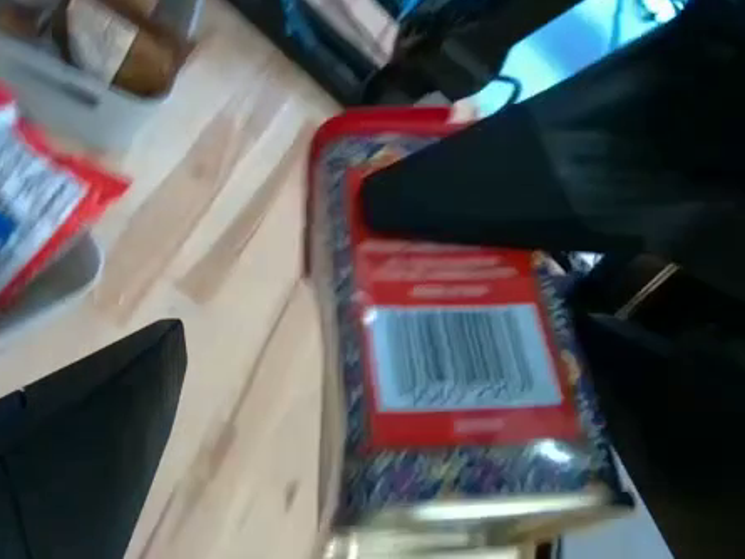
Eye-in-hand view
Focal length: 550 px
Camera-to-tin at (x=456, y=358) range in cm? Round it. Just the number. Answer: 9
